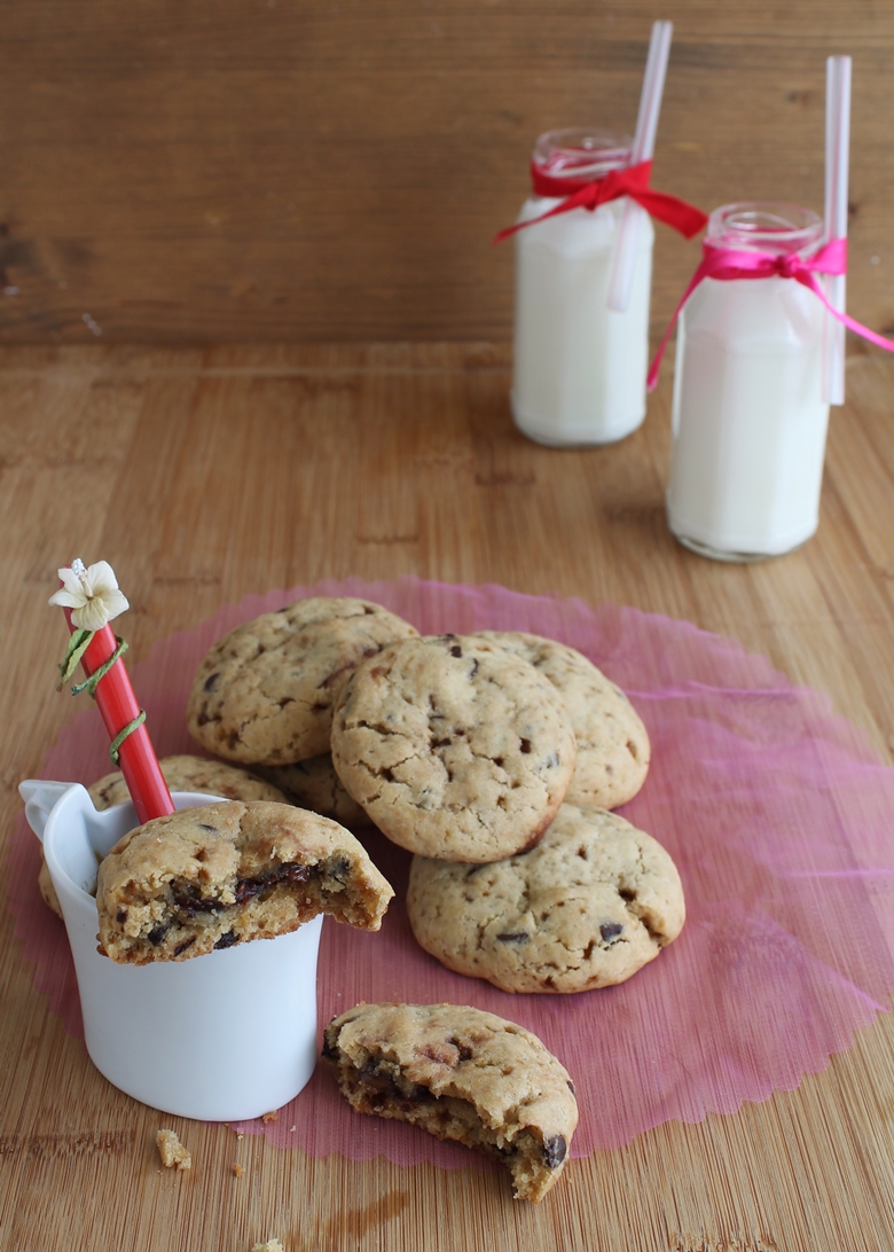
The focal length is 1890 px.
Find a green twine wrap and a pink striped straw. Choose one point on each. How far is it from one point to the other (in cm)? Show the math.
Green twine wrap: at (95, 679), depth ≈ 53.2 cm
Pink striped straw: at (836, 217), depth ≈ 69.0 cm
Gap in the image plane ≈ 29.1 cm
Depth gap = 69.0 - 53.2 = 15.8 cm
Total distance = √(gap in the image plane² + depth gap²) = √(29.1² + 15.8²) = 33.1 cm
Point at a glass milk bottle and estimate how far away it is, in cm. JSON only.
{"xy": [750, 397], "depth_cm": 71.2}
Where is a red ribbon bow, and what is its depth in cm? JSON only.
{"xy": [611, 190], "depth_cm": 75.2}
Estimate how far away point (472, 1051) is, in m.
0.539
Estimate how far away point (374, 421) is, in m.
0.852
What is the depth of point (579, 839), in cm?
59.2
